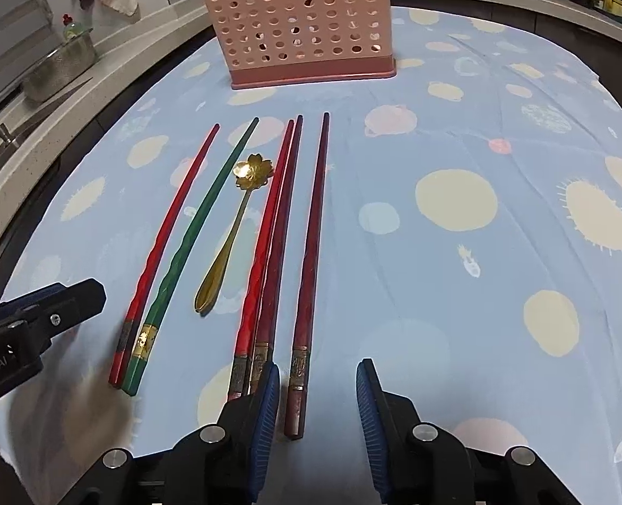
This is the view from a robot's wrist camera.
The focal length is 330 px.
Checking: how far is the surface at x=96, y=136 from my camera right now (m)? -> About 0.417 m from the camera.
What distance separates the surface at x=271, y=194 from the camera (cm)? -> 20.9 cm, roughly.
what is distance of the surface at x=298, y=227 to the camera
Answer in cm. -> That's 18.8 cm.
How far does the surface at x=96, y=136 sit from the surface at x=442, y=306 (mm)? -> Roughly 529 mm in a straight line.
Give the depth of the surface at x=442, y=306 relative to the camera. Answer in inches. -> I'd estimate 5.6 in.
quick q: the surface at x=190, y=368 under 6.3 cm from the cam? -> no
